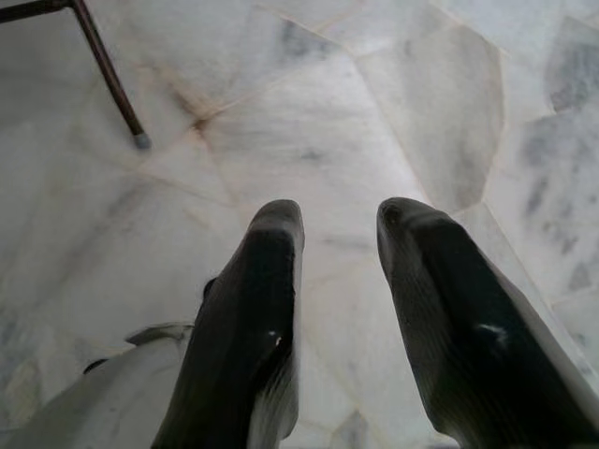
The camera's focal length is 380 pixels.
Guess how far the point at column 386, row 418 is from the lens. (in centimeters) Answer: roughly 64.2 cm
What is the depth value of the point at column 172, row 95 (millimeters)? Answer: roughly 703 mm
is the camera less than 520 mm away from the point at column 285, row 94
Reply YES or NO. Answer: NO
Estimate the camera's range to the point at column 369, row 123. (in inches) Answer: roughly 27.3 in
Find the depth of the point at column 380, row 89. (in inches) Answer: roughly 27.5 in
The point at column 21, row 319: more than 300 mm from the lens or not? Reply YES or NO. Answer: YES
